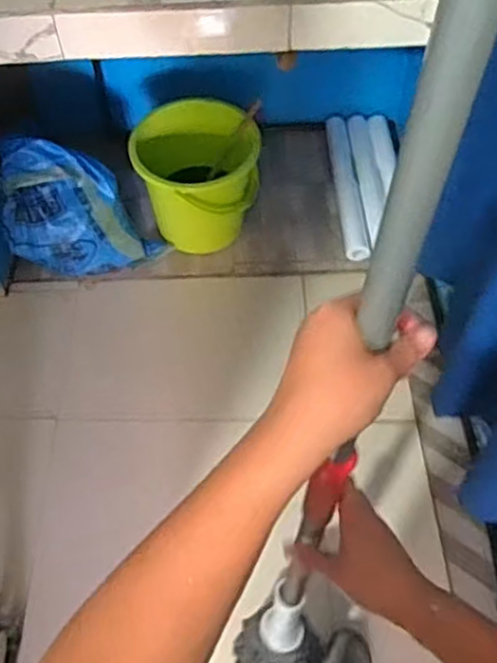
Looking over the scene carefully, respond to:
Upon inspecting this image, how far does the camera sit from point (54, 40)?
3.581 feet

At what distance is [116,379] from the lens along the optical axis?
162.1cm

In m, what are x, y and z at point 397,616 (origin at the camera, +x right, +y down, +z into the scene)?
(0.113, 0.216, 0.557)

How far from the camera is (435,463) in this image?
4.938 feet

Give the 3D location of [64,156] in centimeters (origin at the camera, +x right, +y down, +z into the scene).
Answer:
(-42.9, -40.8, 149.2)

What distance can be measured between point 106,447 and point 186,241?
55.9 cm

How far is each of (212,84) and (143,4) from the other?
2.572 ft

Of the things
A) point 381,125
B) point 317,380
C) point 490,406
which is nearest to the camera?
point 317,380

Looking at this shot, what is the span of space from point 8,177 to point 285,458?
1328 mm

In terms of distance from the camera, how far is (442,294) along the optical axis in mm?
1635

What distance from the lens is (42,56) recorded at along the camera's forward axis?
111.7 cm

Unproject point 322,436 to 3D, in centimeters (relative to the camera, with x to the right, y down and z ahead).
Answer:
(4.0, 5.7, 38.6)

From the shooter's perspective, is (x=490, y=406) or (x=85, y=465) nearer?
(x=490, y=406)

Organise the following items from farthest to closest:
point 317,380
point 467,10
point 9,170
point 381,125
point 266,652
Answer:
1. point 381,125
2. point 9,170
3. point 266,652
4. point 317,380
5. point 467,10

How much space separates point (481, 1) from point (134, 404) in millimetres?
1442

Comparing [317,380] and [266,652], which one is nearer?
[317,380]

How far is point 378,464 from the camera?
1506 millimetres

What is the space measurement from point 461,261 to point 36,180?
94.5 centimetres

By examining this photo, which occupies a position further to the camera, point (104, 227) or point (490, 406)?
point (104, 227)

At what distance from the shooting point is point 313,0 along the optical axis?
3.483ft

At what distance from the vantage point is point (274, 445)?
387 millimetres

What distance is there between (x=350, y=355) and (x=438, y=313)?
130.0 cm

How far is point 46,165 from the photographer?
4.854 ft
